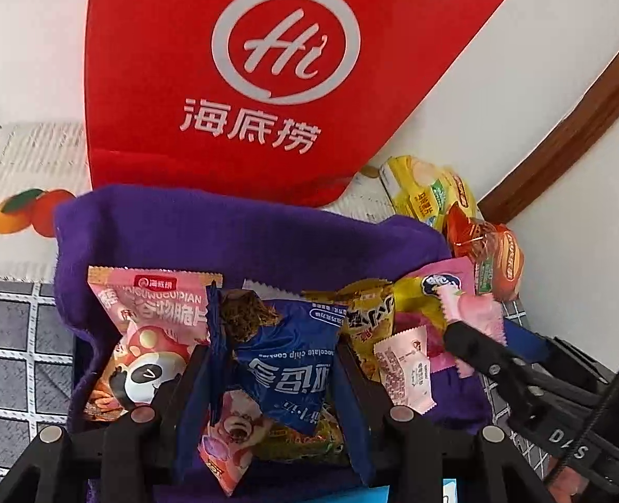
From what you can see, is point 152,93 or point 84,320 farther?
point 152,93

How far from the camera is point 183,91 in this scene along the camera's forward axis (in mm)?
165

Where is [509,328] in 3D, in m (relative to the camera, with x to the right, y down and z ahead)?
(0.141, 0.050, 0.187)

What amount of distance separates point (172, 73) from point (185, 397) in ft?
0.553

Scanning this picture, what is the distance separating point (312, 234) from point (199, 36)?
177 mm

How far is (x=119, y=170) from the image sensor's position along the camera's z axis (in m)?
0.202

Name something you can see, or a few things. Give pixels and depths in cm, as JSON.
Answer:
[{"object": "purple cloth bin", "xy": [152, 223], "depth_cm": 20.4}, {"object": "red paper bag", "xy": [277, 68], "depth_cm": 16.5}]

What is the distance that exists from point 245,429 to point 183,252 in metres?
0.135

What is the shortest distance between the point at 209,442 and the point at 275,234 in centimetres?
16.2

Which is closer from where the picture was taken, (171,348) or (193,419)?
(193,419)

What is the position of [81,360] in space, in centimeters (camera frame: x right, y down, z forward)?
(-12.1, 5.8, 13.2)

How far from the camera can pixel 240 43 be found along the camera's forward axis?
145 millimetres

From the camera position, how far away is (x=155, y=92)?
0.524 feet

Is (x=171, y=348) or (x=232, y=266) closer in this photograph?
(x=171, y=348)

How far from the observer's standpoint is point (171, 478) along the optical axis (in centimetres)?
5.5

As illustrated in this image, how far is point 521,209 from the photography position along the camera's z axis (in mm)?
577

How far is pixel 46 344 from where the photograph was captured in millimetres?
144

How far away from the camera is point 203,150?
211 millimetres
